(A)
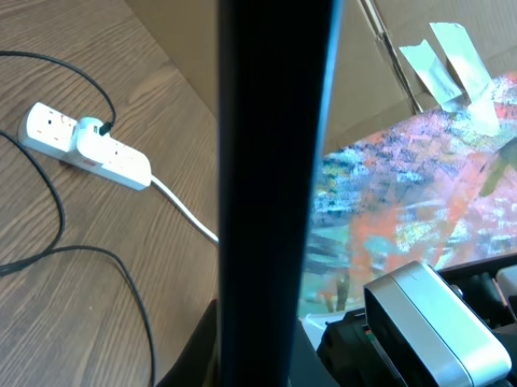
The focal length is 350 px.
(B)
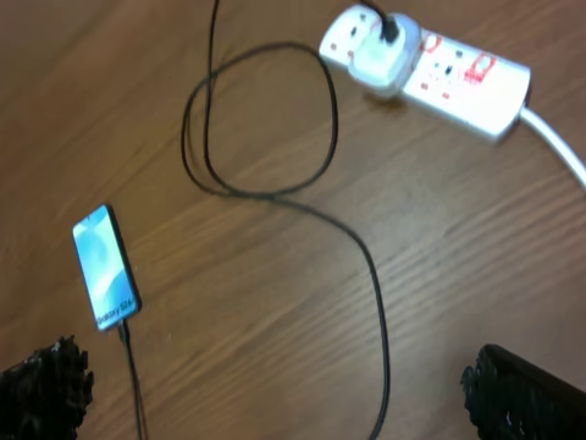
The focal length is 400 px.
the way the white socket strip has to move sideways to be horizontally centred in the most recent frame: left.
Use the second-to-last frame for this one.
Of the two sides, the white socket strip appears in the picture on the left.
